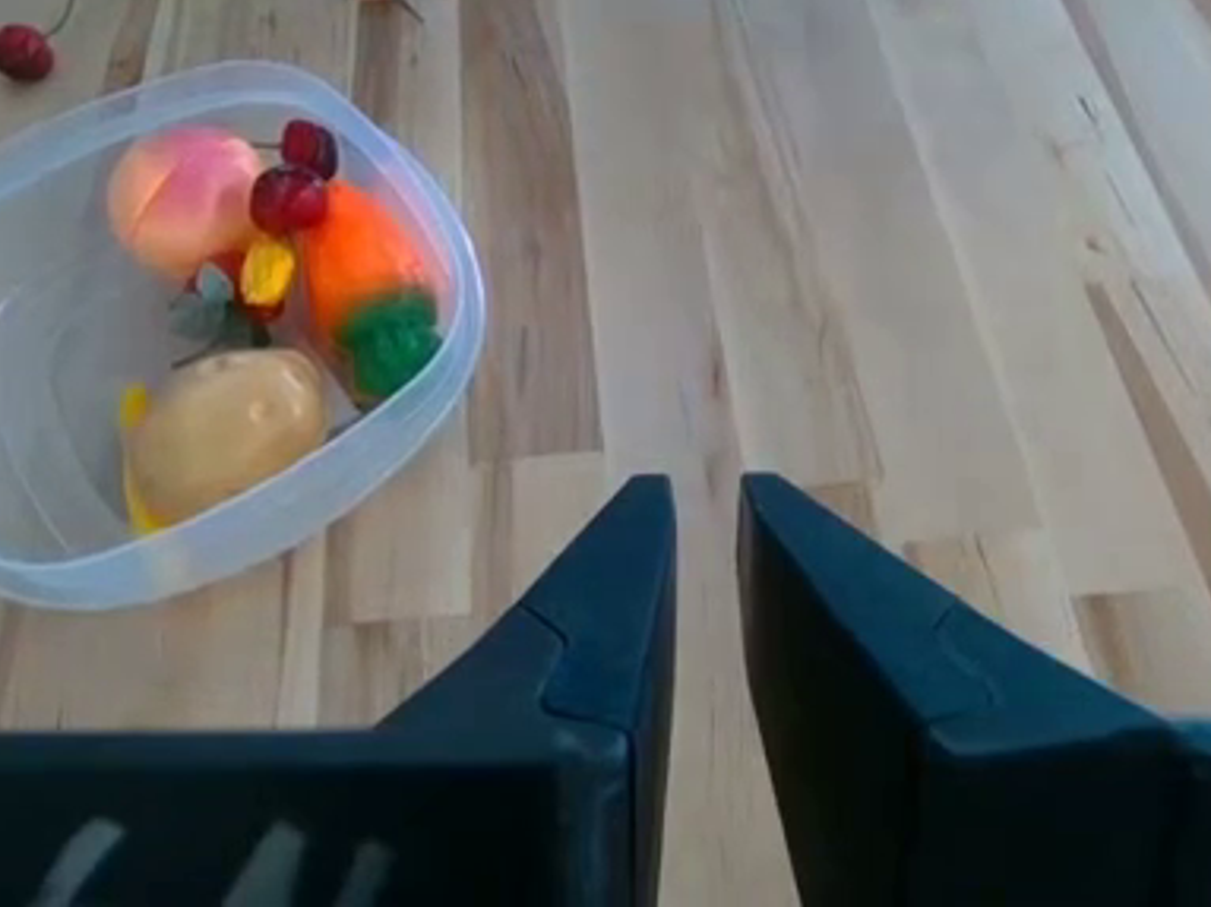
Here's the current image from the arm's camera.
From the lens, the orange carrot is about 32.7 cm away.
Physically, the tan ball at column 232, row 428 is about 6.0 cm in length.
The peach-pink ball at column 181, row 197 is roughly 4.6 cm across.
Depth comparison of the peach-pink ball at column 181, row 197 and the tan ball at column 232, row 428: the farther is the peach-pink ball.
